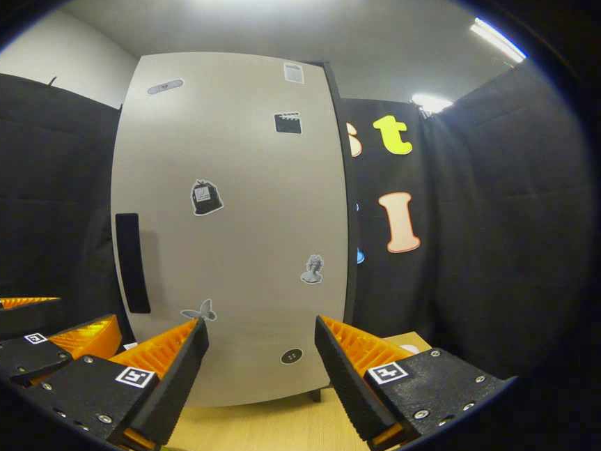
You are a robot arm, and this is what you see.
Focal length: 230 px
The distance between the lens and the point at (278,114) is 299 millimetres.
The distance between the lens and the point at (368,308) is 862 millimetres.
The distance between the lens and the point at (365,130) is 1053 millimetres.
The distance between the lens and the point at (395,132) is 1044 millimetres.
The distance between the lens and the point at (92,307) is 456 millimetres.
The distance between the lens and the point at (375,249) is 909 millimetres.
